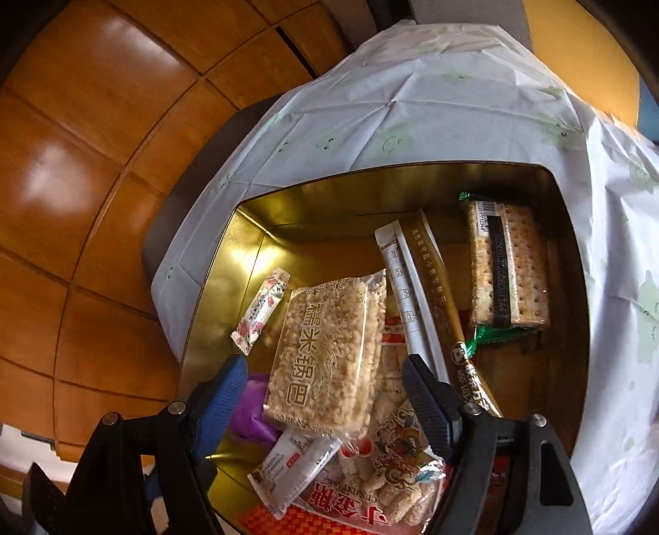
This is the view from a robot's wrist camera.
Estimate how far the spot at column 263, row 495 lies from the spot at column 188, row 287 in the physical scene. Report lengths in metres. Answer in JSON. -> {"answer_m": 0.295}
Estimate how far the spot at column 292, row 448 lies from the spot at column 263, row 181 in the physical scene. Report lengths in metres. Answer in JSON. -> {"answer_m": 0.324}
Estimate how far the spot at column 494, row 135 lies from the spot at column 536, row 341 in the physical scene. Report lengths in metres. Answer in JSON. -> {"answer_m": 0.195}
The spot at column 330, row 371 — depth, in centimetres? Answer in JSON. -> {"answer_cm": 13.9}
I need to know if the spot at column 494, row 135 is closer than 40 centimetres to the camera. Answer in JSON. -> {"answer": true}
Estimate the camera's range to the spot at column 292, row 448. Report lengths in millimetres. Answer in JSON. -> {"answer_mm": 147}
